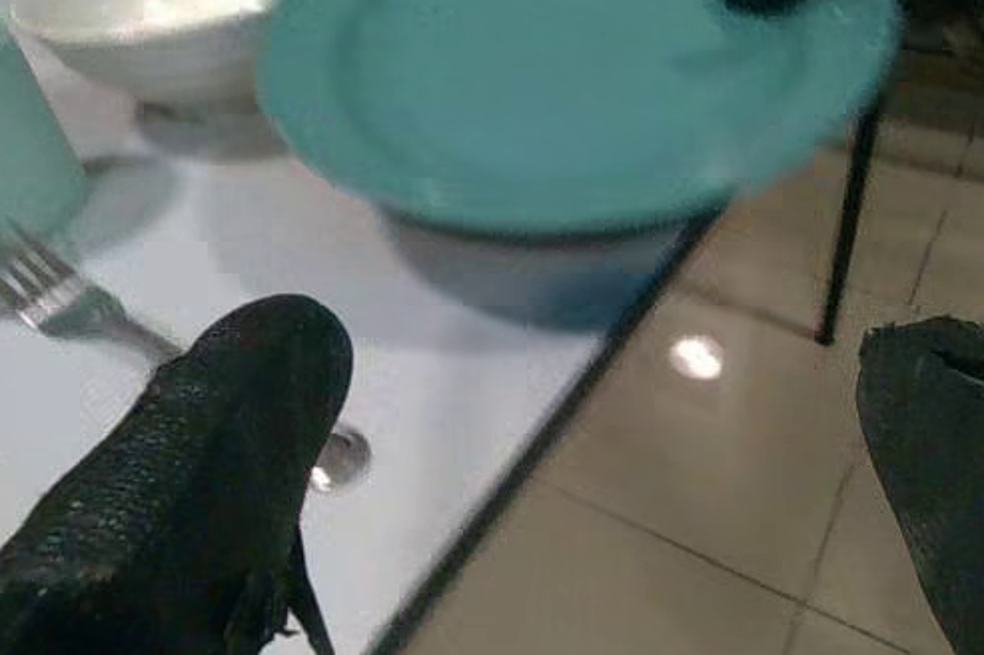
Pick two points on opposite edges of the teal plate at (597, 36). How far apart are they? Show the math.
Real size ≈ 21.6 cm
Opposite edges: (258, 79), (892, 0)
Apparent size = √((892 - 258)² + (79 - 0)²) = 639 px
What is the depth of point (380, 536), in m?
0.21
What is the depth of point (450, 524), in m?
0.21
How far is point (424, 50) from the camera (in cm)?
32.0
